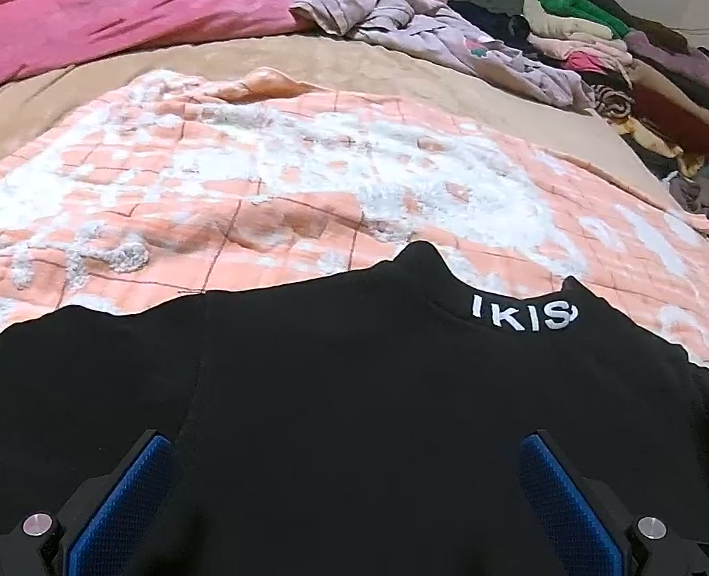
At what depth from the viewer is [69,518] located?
0.064 m

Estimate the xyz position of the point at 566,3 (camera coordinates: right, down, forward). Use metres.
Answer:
(0.845, -1.148, 1.260)

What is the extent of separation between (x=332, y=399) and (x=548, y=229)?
0.945ft

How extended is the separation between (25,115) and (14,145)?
3.59 inches

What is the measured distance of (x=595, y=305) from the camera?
10.86 inches

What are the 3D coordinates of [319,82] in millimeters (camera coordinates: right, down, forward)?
(-46, -280, 532)

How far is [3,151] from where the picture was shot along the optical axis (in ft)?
0.966

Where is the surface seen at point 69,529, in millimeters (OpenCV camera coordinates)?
(-57, 47, 61)

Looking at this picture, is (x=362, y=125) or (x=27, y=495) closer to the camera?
(x=27, y=495)

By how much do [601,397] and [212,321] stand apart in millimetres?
222

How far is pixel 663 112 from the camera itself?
4.169 feet

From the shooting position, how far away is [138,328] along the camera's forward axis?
179mm

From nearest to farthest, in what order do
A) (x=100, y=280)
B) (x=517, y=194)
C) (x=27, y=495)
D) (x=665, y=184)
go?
(x=27, y=495) → (x=100, y=280) → (x=517, y=194) → (x=665, y=184)

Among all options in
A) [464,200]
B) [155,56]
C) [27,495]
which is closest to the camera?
[27,495]

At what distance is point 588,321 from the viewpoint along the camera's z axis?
263 mm

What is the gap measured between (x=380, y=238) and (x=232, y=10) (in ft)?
2.058

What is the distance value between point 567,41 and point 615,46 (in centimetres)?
20.7

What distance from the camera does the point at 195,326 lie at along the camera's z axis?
18.6 cm

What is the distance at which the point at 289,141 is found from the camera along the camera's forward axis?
357mm

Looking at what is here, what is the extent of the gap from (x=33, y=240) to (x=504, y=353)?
0.278 meters

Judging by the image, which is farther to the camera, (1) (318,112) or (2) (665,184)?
(2) (665,184)

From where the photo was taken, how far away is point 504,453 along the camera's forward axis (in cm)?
17.6

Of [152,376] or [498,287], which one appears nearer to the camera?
[152,376]
